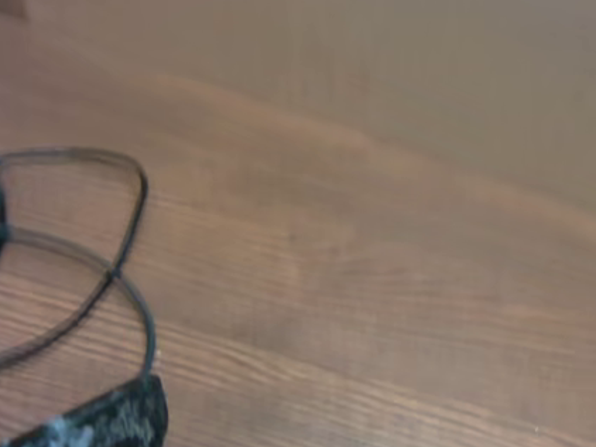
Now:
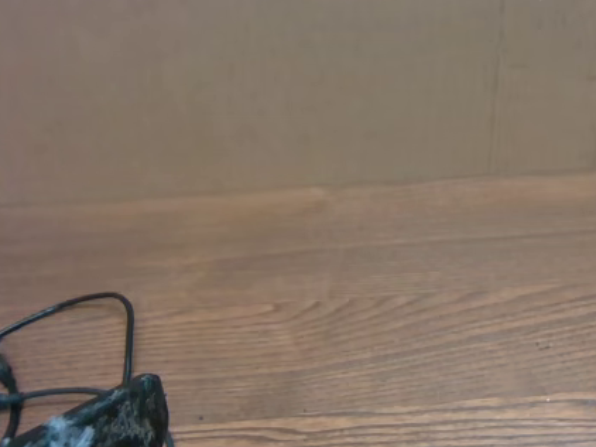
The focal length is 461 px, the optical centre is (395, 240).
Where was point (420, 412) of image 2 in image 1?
[410, 396]
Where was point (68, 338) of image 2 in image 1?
[71, 188]
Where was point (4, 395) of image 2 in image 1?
out of view
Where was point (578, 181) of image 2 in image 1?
out of view
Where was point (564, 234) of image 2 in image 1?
[588, 272]
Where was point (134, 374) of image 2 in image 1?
[131, 250]
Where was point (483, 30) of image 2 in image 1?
[588, 42]
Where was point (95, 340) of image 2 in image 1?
[99, 200]
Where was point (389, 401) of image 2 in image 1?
[382, 373]
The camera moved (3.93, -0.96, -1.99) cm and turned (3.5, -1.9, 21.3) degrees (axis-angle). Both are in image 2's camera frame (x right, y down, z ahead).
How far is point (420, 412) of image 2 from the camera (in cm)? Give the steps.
Match in image 1: (410, 396)
Lens distortion: small
With the camera's turn undone = (410, 396) rotated by (-3.5, 1.9, -21.3) degrees = (488, 409)
Parallax in x = 488 - 420 = 68 px
Pixels from centre = 488 - 395 = 93 px
Depth = (focal length * move right - pixels from centre * move ahead) / parallax = (461 * 3.93 - 93 * (-1.99)) / 68 = (1811.73 - (-185.07)) / 68 = 1996.8 / 68 = 29.4 cm
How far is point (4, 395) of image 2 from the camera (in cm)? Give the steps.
Match in image 1: out of view, so can't triangulate
Estimated depth ~ 31.5 cm
